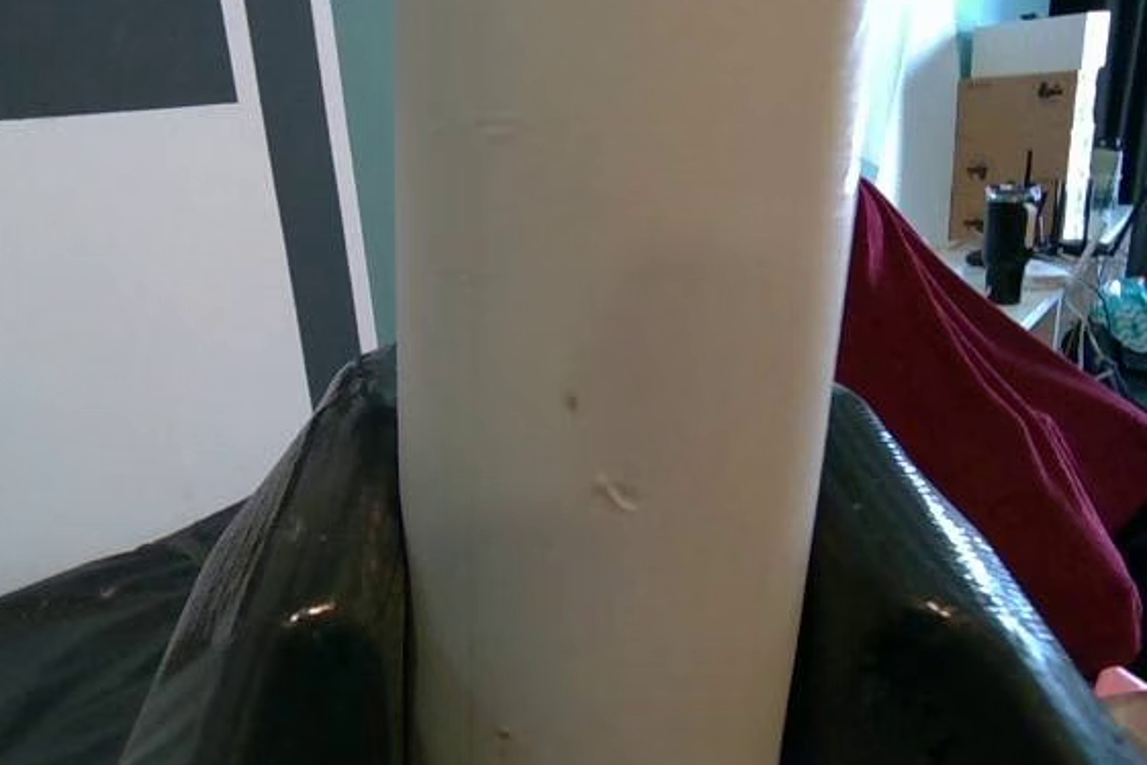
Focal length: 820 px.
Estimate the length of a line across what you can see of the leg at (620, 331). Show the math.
Real span: about 3.3 cm
Edge pixels: (397, 331), (839, 331)
Apparent span = 839 - 397 = 442 px
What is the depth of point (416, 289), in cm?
6.0
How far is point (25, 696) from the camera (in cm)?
46.4
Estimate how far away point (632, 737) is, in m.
0.060
